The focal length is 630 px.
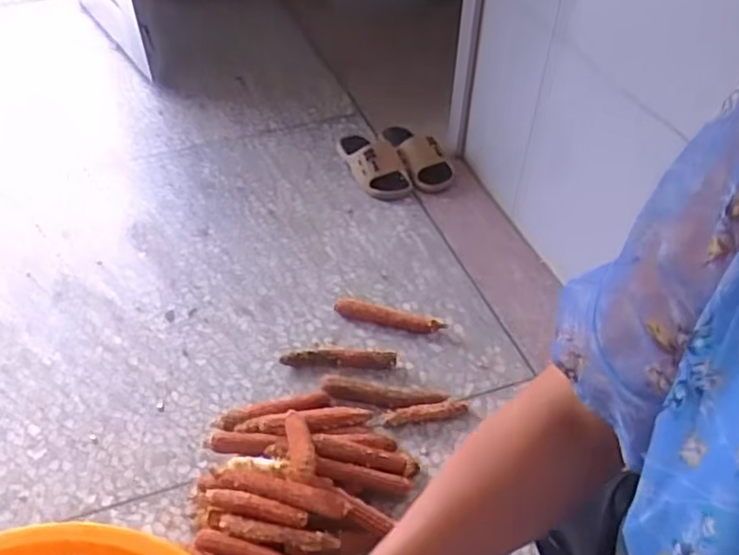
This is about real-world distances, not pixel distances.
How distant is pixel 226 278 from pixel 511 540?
41.03 inches

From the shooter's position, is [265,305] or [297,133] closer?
[265,305]

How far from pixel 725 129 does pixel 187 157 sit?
158.6 centimetres

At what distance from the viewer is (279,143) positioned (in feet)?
5.697

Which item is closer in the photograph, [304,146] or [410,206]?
[410,206]

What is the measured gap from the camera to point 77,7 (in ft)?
7.776

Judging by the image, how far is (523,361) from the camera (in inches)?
45.58

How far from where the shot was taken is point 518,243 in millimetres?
1385

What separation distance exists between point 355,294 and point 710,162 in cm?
104.5

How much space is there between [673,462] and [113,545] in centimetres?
51.7

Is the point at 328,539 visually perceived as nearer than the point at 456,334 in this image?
Yes

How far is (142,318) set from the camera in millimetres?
1243

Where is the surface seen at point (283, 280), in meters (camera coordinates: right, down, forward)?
(-0.181, 0.009, 1.323)

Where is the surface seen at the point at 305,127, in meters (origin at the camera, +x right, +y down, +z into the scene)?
(-0.180, -0.405, 1.791)

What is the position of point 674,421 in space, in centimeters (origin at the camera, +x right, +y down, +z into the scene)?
(12.2, 5.8, 25.3)

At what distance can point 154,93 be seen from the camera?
76.89 inches

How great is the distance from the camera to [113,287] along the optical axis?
1.319 meters

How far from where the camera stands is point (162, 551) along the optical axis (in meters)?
0.571

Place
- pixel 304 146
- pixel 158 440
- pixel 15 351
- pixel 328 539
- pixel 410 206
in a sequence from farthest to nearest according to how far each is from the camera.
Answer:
pixel 304 146 → pixel 410 206 → pixel 15 351 → pixel 158 440 → pixel 328 539

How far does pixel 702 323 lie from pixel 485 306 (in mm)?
1024

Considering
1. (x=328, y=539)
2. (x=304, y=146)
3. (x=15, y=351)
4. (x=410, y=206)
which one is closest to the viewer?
(x=328, y=539)

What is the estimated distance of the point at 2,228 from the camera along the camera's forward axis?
1.483 m

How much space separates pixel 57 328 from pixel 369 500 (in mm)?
731
